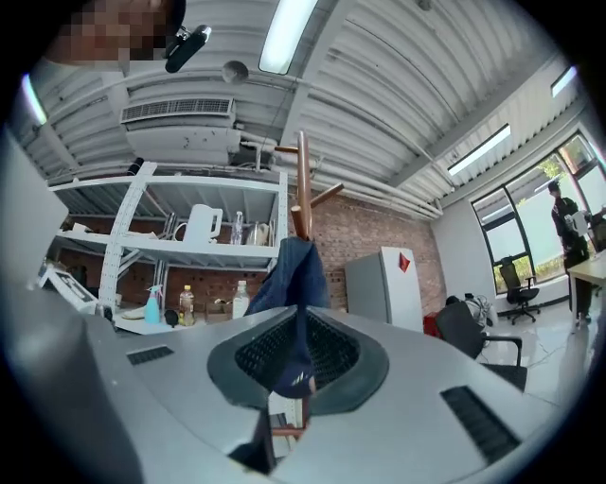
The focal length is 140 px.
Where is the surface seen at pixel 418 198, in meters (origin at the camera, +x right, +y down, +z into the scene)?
(2.514, -0.908, 2.546)

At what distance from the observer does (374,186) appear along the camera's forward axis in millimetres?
1796

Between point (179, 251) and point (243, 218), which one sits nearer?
point (179, 251)

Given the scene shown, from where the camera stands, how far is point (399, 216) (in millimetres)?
2420

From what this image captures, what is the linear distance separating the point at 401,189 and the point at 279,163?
2238mm

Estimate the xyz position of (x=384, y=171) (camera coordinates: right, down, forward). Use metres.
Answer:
(1.325, -1.108, 2.009)

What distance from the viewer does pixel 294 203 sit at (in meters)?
1.71

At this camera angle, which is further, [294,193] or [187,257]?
[294,193]

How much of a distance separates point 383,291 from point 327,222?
1.04 metres

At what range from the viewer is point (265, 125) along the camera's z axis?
4.280 feet

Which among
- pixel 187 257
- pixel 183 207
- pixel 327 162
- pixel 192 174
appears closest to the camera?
pixel 187 257

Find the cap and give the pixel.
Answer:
[289,268]

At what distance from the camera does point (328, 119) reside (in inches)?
50.69

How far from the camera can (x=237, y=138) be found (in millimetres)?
1117

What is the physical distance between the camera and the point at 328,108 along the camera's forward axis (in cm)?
116.6

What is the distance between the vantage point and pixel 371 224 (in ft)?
6.74

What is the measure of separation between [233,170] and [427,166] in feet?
8.55

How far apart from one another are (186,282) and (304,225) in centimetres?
136.2
